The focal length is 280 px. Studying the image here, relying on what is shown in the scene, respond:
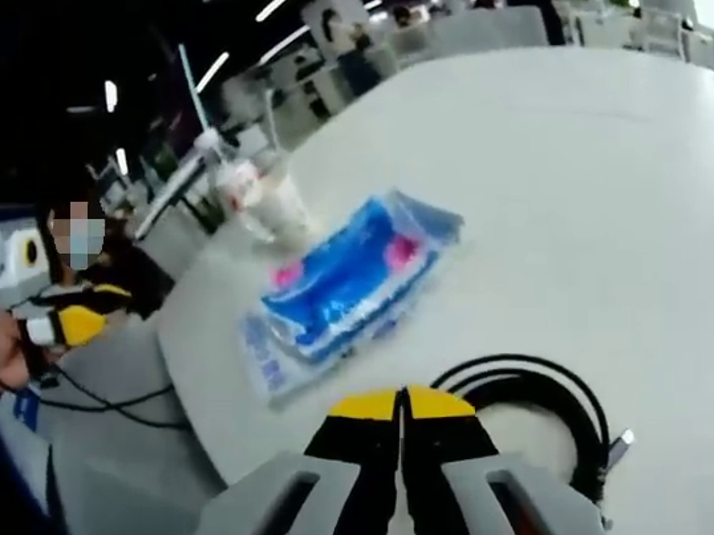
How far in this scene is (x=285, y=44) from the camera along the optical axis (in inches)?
131.48

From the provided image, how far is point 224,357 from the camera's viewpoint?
0.907 feet

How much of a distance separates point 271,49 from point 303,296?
495.3 cm

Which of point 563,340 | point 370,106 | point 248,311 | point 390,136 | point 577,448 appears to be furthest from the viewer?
point 370,106

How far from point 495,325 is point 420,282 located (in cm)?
6.7

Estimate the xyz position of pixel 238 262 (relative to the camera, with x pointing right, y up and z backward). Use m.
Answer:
(-0.182, 0.007, -0.404)

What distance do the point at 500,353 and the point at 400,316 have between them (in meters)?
0.077

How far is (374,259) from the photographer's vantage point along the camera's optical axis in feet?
0.740

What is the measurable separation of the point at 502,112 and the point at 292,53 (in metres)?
4.591

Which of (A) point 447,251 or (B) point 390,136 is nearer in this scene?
(A) point 447,251

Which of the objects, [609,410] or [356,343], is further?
[356,343]

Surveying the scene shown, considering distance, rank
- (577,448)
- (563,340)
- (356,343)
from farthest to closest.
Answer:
(356,343) → (563,340) → (577,448)

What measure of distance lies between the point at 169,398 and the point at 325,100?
4.195m

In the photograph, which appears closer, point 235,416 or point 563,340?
point 563,340

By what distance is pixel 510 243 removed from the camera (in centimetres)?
19.5

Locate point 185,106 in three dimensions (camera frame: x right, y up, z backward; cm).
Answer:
(-39.2, 34.4, -46.1)

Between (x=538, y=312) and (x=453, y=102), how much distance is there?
1.444 feet

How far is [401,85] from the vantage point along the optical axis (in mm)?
690

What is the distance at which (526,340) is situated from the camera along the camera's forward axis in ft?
0.477

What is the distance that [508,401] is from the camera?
12.9 centimetres

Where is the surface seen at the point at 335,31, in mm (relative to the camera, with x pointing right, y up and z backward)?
(-357, 2716, -2411)

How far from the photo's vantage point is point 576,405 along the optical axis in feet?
0.312

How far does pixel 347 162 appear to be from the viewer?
17.42 inches
